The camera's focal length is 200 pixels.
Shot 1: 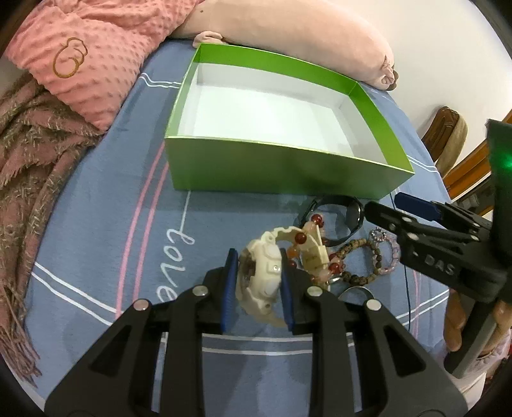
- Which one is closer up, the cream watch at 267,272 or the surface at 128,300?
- The cream watch at 267,272
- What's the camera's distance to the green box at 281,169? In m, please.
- Roughly 0.165 meters
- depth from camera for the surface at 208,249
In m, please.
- Roughly 0.164 meters
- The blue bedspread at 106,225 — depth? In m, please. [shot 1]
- Roughly 0.144 meters
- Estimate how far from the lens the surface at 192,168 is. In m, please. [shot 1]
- Roughly 0.152 meters
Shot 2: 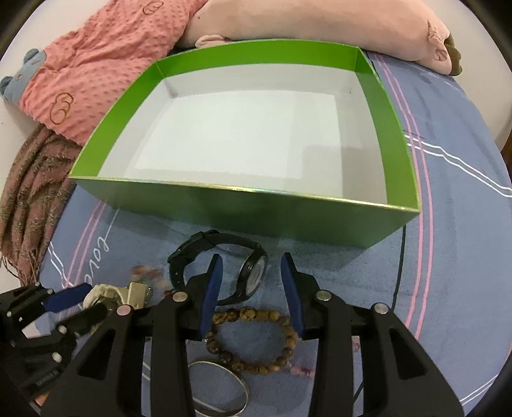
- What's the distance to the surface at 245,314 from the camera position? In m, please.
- Roughly 0.124 meters
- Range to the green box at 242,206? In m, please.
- Roughly 0.105 meters
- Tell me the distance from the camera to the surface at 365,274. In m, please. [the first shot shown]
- Roughly 0.191 meters
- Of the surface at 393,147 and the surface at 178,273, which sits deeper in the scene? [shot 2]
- The surface at 178,273
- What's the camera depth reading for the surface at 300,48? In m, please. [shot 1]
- Roughly 0.360 meters
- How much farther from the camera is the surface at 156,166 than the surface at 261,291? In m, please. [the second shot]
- Roughly 0.066 meters
